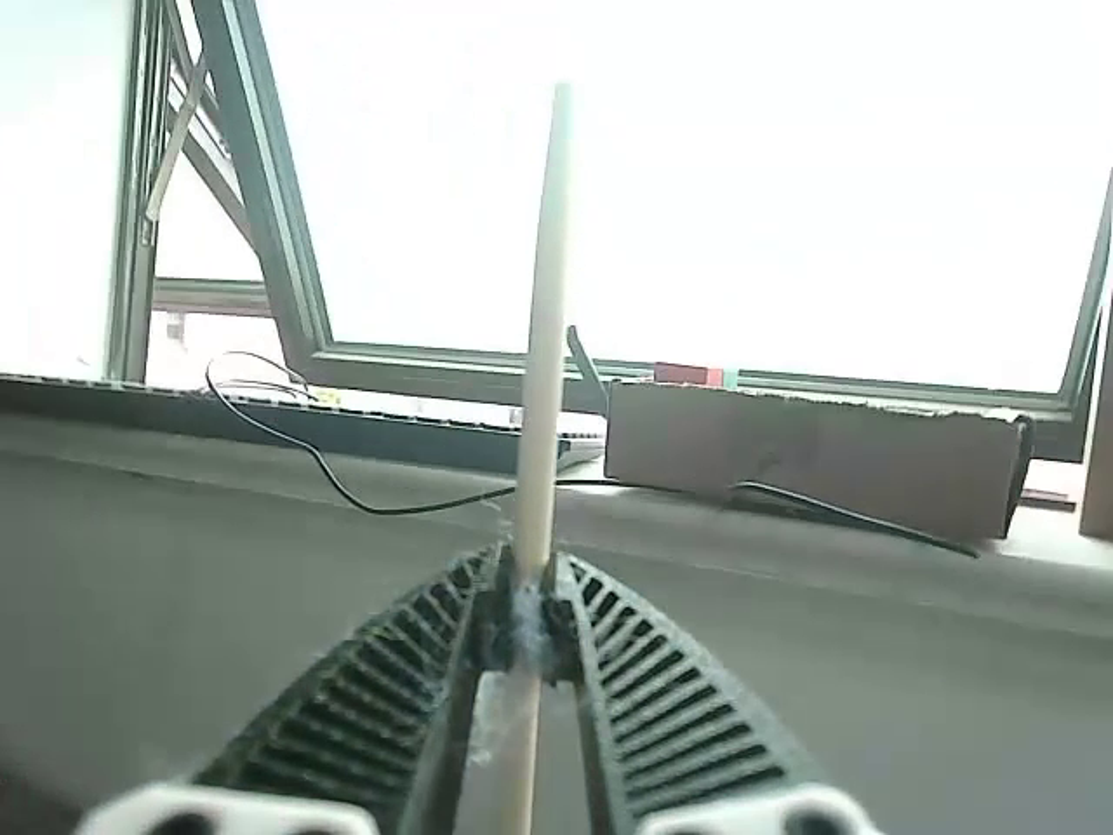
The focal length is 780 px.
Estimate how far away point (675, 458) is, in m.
0.375
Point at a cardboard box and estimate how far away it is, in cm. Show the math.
Location: (933, 474)
Edges: (608, 443), (1023, 480)
Span in pixels = √((1023 - 608)² + (480 - 443)²) = 417 px
True span ≈ 18.0 cm
Distance = focal length × true span / span in pixels = 780 × 18.0 / 417 = 33.7 cm
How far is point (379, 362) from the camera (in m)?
0.869
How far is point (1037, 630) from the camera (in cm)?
34.3
